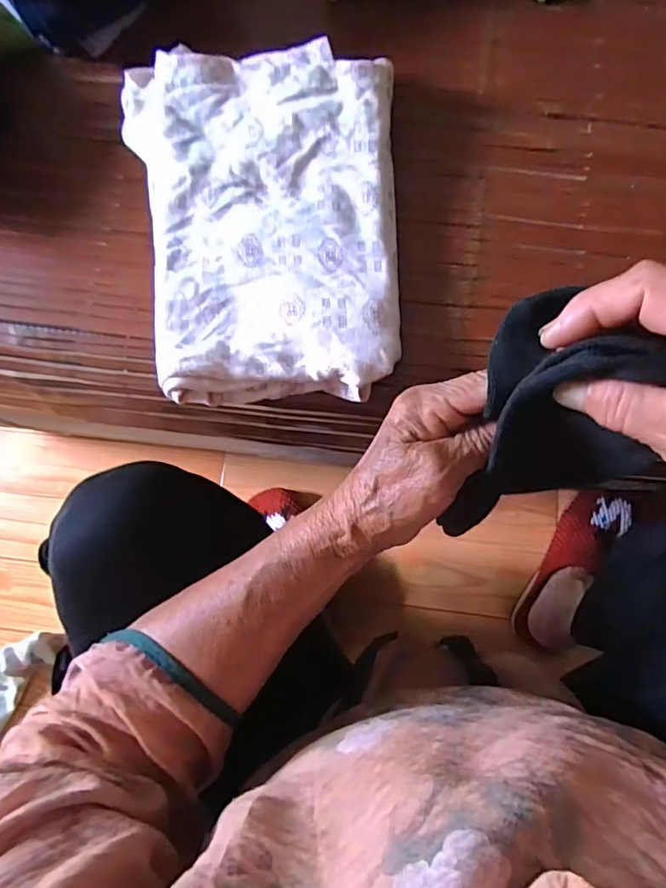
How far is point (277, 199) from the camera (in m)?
0.35
